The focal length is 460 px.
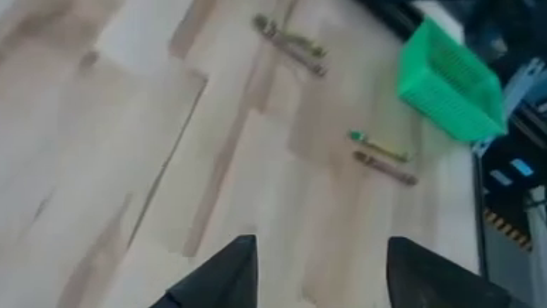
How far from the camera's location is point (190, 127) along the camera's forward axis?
0.358m

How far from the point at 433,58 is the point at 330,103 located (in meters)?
0.219

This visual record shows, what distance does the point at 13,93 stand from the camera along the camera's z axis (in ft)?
0.950

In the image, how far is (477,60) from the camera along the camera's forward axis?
61.9 cm

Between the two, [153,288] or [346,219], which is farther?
[346,219]

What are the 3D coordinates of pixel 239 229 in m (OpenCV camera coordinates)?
(-0.025, 0.057, 0.341)

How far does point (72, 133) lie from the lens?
0.300 m

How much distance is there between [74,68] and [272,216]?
0.180 m

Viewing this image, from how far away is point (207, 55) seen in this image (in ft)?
1.331

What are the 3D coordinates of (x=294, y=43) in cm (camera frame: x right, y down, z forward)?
(2.3, -11.7, 49.1)

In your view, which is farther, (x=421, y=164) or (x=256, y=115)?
(x=421, y=164)

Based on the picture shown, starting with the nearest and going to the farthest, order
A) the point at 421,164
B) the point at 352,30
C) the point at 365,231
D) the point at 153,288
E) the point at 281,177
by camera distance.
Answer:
1. the point at 153,288
2. the point at 281,177
3. the point at 365,231
4. the point at 421,164
5. the point at 352,30

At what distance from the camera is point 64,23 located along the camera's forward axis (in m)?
0.335

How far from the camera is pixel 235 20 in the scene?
1.479 feet

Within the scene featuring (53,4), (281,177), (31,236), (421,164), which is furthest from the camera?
(421,164)

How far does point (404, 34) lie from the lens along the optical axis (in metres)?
0.637

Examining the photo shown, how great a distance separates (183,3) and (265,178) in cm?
17.6

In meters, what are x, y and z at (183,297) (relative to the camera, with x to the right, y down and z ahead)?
(-0.014, 0.023, 0.073)

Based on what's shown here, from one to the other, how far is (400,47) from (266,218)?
0.383m

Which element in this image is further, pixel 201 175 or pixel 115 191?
pixel 201 175

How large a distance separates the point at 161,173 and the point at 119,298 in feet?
0.304

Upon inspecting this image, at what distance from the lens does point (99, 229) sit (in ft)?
0.922

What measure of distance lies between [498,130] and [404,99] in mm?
126
